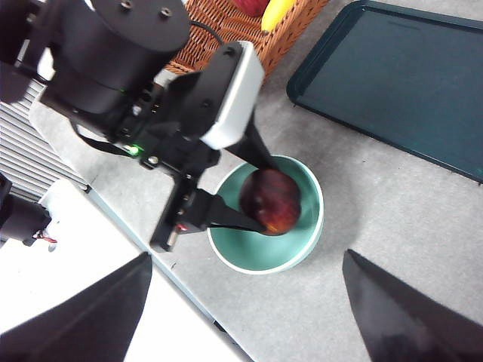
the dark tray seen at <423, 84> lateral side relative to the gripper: right
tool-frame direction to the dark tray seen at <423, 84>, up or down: up
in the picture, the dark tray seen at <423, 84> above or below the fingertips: above
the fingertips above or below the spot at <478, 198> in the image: below
